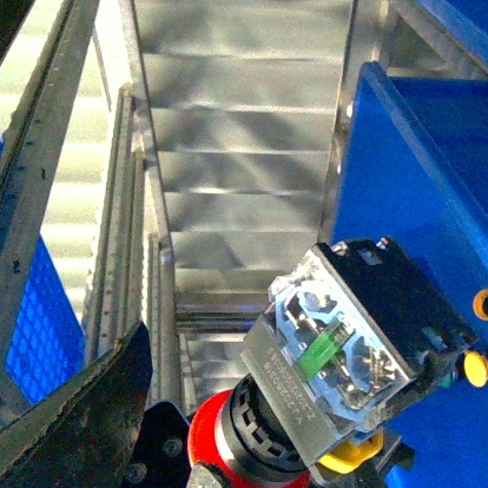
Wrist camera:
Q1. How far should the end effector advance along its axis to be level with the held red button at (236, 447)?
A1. about 0.042 meters

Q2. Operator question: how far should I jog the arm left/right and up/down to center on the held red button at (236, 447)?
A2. left 0.034 meters; down 0.087 meters

